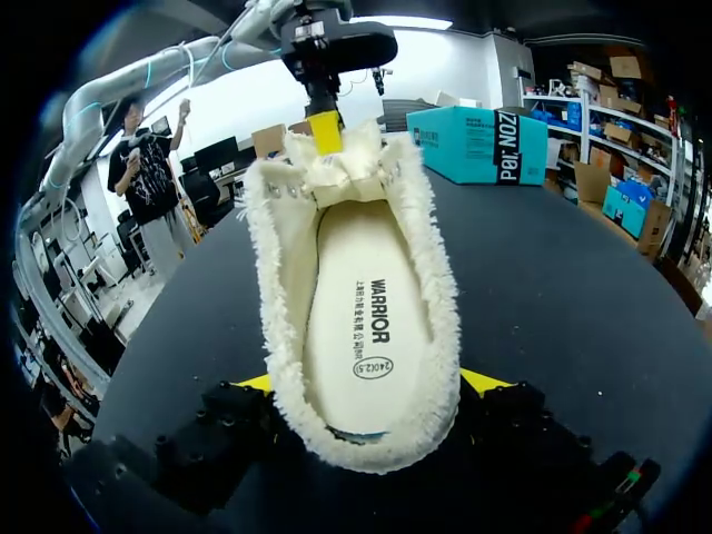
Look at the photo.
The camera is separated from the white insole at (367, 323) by 5in.
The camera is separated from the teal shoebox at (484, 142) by 13in.
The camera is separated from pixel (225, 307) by 7in.
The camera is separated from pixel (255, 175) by 4in.
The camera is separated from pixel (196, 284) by 9in.
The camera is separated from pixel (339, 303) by 5in.
